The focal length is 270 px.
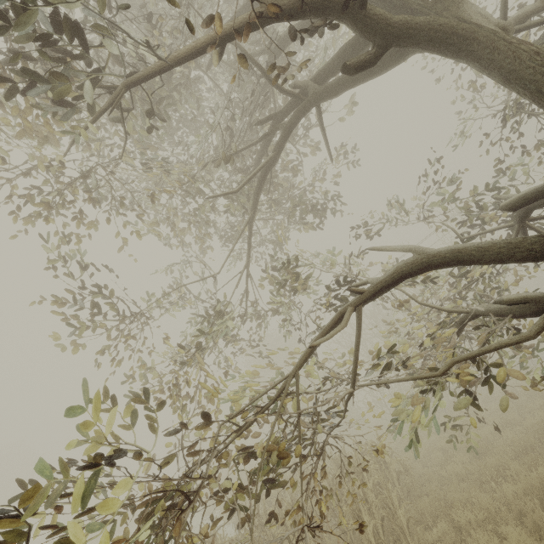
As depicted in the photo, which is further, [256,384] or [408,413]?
[408,413]

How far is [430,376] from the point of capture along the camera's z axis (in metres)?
2.74

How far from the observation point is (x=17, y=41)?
2156mm

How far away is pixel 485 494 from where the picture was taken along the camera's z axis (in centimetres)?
679

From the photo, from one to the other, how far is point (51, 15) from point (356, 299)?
12.0 ft

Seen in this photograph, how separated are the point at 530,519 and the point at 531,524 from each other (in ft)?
0.26

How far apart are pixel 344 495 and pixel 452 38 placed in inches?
327

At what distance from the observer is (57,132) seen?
3.63 m

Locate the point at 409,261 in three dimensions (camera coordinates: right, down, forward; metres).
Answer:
(1.42, -0.11, 2.81)

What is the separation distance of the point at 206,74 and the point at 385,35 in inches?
195

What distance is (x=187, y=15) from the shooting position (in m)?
4.32

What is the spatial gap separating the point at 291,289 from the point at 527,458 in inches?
295

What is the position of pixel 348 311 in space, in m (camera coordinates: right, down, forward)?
(0.84, 0.44, 2.99)

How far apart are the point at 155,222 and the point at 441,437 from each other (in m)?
13.9

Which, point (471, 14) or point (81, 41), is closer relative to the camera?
point (81, 41)

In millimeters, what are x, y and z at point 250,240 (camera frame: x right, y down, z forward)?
(-457, -654, 5730)

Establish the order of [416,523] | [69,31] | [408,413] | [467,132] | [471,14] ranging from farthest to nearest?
[416,523] → [467,132] → [408,413] → [471,14] → [69,31]

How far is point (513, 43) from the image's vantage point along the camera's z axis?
2430 mm

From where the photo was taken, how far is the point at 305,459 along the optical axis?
338 cm

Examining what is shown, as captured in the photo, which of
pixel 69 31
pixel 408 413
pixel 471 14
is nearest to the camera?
pixel 69 31

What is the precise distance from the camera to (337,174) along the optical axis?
25.1 feet

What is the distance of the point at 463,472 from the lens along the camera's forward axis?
7746 mm
